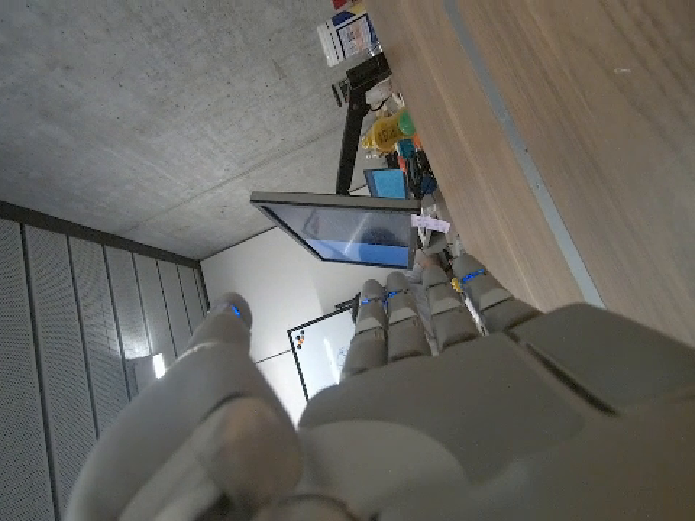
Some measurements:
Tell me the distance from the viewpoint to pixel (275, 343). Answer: 227.2 centimeters
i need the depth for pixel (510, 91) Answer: 24.5 centimeters
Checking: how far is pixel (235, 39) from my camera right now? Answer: 108.7 centimeters
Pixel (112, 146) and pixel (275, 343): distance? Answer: 146.8 centimeters
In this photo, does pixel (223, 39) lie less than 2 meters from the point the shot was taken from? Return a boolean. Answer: True
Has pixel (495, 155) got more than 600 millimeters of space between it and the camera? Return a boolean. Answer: False
